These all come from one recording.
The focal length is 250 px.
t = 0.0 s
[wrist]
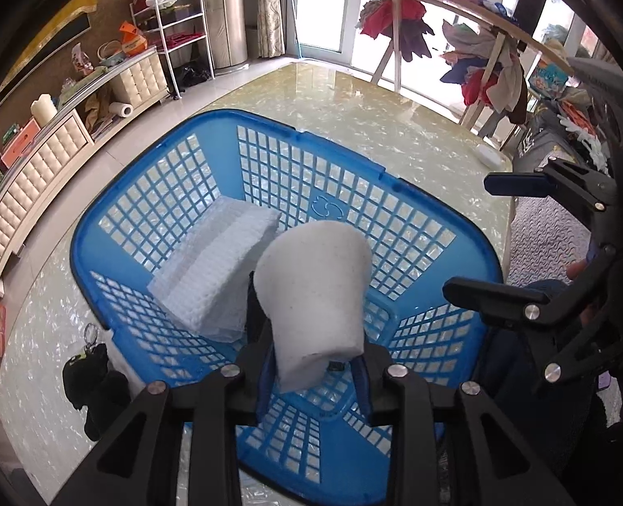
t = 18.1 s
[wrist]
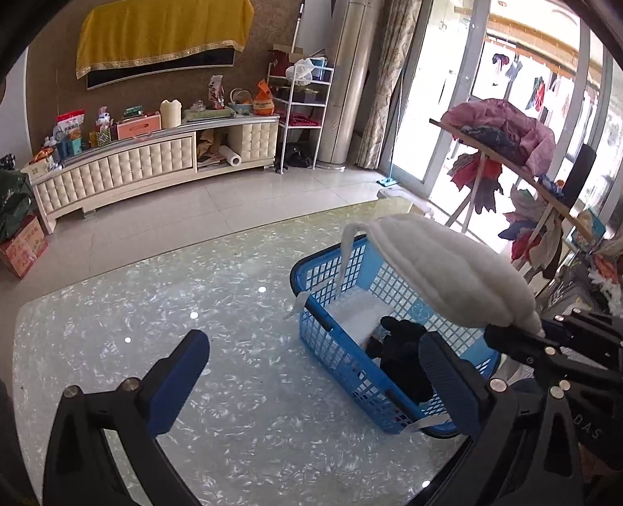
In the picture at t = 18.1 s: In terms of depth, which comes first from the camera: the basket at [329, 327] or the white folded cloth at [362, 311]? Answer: the basket
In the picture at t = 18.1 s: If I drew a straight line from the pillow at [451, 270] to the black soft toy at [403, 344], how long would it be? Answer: 7.6 in
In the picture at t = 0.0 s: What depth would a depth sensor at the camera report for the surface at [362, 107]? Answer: 16.1 in
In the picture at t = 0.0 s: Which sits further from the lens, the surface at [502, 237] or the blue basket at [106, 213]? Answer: the surface at [502, 237]
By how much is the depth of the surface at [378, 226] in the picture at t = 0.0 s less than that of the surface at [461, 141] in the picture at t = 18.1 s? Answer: 19.7 in
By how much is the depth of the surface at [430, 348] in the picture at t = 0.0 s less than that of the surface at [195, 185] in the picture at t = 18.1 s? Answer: 51.5 in
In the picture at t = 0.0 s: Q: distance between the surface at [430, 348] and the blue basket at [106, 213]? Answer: 9.8 in
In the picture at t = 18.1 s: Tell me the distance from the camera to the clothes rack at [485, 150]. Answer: 21.8 in
